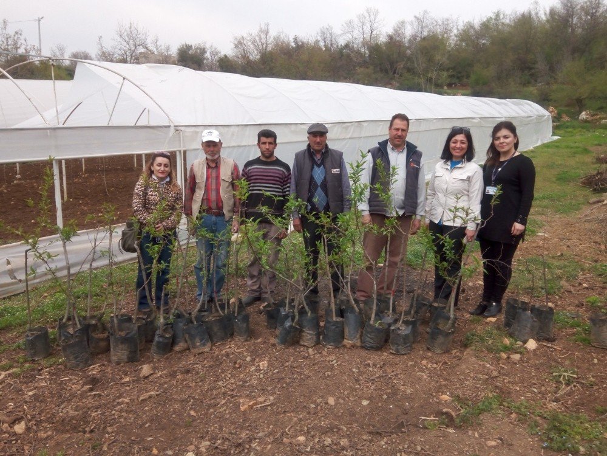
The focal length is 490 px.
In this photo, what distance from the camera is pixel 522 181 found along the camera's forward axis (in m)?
3.91

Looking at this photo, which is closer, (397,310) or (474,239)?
(474,239)

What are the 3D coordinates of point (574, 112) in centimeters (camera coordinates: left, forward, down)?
(-1665, 2983, -707)

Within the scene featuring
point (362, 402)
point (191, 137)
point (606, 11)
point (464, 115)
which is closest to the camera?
point (362, 402)

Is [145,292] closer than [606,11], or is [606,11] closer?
[145,292]

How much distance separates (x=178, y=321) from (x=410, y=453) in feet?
6.59

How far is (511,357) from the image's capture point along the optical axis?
11.6 ft

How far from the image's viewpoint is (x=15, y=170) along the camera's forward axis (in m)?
12.8

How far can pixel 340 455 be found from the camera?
2.61 meters

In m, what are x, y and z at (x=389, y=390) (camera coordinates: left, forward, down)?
(-0.57, 3.18, 1.06)

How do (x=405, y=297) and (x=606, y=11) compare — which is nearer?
(x=405, y=297)

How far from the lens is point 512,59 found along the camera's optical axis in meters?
38.6

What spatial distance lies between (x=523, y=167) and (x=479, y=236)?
671 millimetres

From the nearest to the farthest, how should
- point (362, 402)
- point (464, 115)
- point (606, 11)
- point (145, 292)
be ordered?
point (362, 402), point (145, 292), point (464, 115), point (606, 11)

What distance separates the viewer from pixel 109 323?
391 centimetres

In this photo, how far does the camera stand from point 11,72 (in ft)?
75.7

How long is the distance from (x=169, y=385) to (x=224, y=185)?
184cm

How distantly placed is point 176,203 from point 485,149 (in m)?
15.1

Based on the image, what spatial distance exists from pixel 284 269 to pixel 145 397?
176cm

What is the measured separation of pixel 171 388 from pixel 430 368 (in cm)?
181

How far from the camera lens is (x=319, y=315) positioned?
445 centimetres

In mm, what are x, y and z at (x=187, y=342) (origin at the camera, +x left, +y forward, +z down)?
(913, 3814, 899)

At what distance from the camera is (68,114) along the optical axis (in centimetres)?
880
